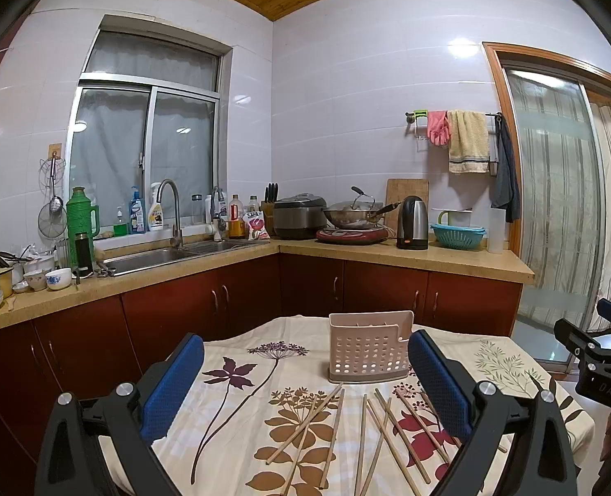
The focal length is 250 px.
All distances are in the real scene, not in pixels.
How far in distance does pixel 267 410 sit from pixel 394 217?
1252 mm

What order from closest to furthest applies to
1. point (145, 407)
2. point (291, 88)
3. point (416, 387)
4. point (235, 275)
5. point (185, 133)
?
point (145, 407) < point (416, 387) < point (235, 275) < point (185, 133) < point (291, 88)

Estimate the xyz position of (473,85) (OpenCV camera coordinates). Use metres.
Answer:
(0.982, -0.986, 1.003)

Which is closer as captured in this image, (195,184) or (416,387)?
(416,387)

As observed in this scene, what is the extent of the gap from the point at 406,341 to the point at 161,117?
1.833 metres

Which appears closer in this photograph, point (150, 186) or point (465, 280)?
point (465, 280)

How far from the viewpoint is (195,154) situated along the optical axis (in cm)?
160.6

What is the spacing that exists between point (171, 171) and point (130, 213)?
0.481 metres

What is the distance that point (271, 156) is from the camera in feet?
6.446

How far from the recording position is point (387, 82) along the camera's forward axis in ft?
4.317

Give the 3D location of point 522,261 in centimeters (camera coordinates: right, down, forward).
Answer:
(91.0, 4.0, 76.6)

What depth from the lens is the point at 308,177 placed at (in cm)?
178.5

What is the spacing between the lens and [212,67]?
158.5 centimetres

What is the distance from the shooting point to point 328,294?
3.711 feet

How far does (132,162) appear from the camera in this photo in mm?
1234

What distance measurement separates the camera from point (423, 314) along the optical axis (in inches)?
34.52

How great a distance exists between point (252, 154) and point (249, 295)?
3.820 ft

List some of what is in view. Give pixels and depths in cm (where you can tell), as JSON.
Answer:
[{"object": "counter", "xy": [386, 251], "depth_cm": 101.9}, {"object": "pink perforated utensil holder", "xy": [367, 347], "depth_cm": 47.4}, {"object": "floral tablecloth", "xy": [238, 398], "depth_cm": 44.1}, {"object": "sink", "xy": [152, 259]}, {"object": "kettle", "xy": [412, 222], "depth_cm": 101.2}]
